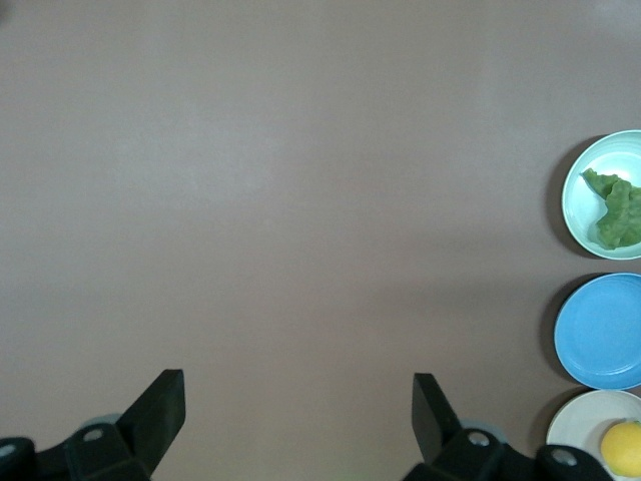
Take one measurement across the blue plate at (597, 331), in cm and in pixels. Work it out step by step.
Actual size ≈ 18.6 cm
Edge pixels: (597, 278), (597, 388)
Size in pixels = 388 - 278 = 110 px
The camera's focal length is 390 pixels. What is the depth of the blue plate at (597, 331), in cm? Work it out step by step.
Distance from the camera = focal length × actual size / size in pixels = 390 × 18.6 / 110 = 65.9 cm
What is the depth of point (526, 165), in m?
0.611
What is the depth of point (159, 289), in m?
0.652
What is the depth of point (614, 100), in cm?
59.5
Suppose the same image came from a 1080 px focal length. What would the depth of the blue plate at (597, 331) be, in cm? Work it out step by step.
Distance from the camera = focal length × actual size / size in pixels = 1080 × 18.6 / 110 = 182.6 cm
